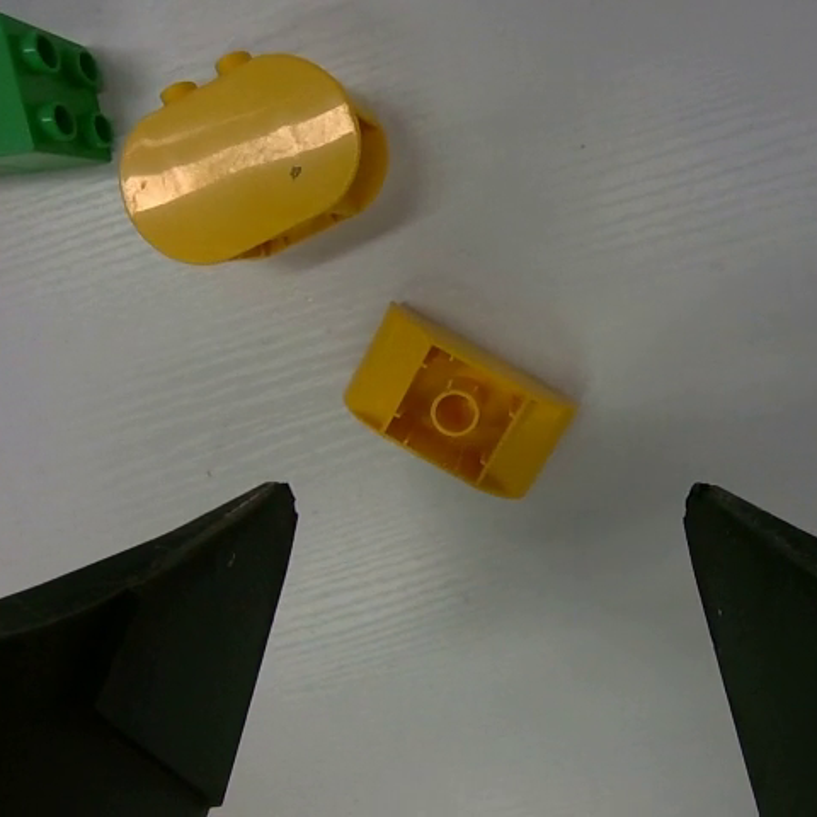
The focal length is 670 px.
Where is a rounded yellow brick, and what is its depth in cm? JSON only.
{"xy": [245, 155], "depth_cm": 15.9}
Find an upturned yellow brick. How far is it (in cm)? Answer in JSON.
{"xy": [457, 402], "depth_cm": 18.8}
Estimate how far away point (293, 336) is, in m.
0.202
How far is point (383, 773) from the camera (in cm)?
24.1
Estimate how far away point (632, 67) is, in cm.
17.7
